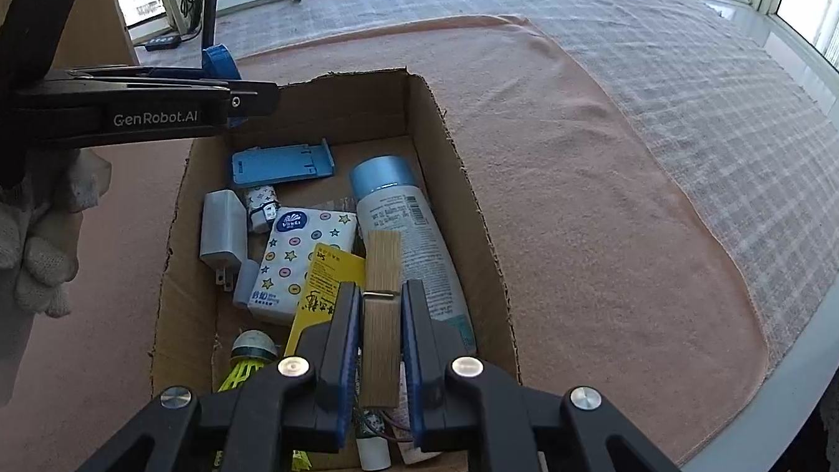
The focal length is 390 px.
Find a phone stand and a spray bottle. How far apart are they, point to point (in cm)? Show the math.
Phone stand: pixel (280, 166), depth ≈ 28.8 cm
Spray bottle: pixel (416, 236), depth ≈ 22.5 cm
Gap in the image plane ≈ 10.7 cm
Depth gap = 28.8 - 22.5 = 6.3 cm
Distance = √(gap in the image plane² + depth gap²) = √(10.7² + 6.3²) = 12.4 cm
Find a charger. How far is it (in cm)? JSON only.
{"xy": [224, 230], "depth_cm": 22.8}
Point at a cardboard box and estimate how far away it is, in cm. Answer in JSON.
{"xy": [449, 189], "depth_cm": 23.7}
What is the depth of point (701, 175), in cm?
28.3
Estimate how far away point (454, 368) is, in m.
0.075
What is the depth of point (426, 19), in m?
0.476
